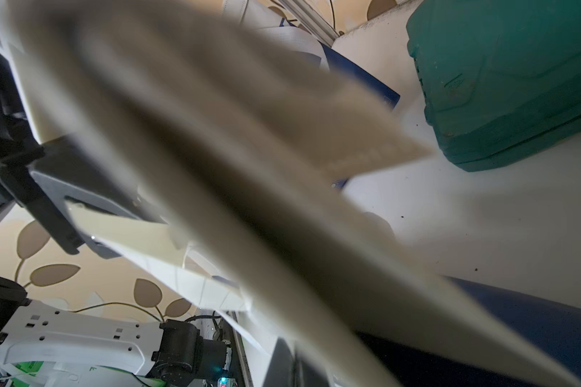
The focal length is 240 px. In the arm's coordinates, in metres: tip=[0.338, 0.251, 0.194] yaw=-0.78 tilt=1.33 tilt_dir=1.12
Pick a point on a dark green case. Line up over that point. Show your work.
Dark green case: pixel (521, 54)
Going straight down, the gripper lands at: (487, 376)
Error right in the image: about 0.133 m
Error up in the image: about 0.183 m
Image right, in the arm's axes = (cos(yaw), sin(yaw)) = (cos(-0.78), sin(-0.78)) = (0.711, -0.703)
Image up, in the arm's axes = (-sin(yaw), cos(yaw)) = (0.703, 0.711)
Move = error right * image right + error up * image up = 0.133 * (0.711, -0.703) + 0.183 * (0.703, 0.711) = (0.223, 0.037) m
New position = tip + move = (0.338, 0.251) + (0.223, 0.037) = (0.561, 0.288) m
Distance to move = sqrt(0.223^2 + 0.037^2) = 0.226 m
Lined up before moving (within 0.02 m)? 0.226 >= 0.02, so no
